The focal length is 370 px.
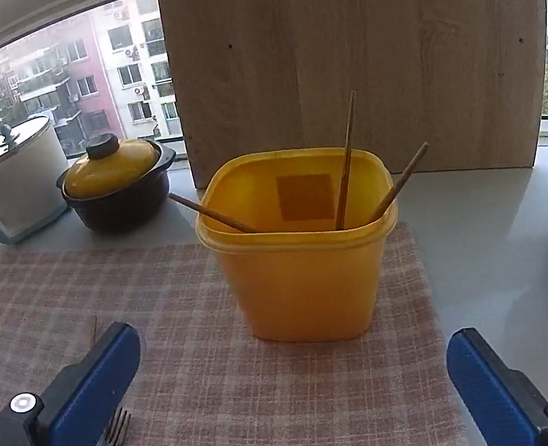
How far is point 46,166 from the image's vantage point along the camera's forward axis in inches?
20.68

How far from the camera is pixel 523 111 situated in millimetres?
453

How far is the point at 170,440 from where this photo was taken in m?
0.268

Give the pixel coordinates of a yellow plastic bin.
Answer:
(300, 257)

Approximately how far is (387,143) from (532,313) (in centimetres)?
30.7

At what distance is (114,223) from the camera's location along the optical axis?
487mm

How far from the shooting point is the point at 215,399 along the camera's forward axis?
297mm

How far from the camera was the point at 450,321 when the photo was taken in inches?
12.62

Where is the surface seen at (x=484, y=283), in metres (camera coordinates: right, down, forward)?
(0.225, 0.065, 0.349)

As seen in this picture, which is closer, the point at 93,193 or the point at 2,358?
the point at 2,358

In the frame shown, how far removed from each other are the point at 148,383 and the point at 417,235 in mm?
340

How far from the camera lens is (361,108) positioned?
1.583 ft

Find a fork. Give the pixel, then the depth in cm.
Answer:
(114,433), 27.1 cm

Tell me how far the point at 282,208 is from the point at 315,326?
0.117 metres

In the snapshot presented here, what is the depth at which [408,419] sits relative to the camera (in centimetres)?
25.6

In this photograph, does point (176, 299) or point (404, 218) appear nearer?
point (176, 299)

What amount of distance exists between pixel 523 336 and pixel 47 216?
687 mm

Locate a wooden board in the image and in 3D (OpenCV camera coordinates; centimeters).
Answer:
(348, 40), at (9.5, -23.7, 43.3)

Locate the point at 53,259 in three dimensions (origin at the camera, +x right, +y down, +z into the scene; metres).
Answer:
(-0.327, 0.055, 0.478)

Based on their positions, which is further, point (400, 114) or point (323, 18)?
point (400, 114)
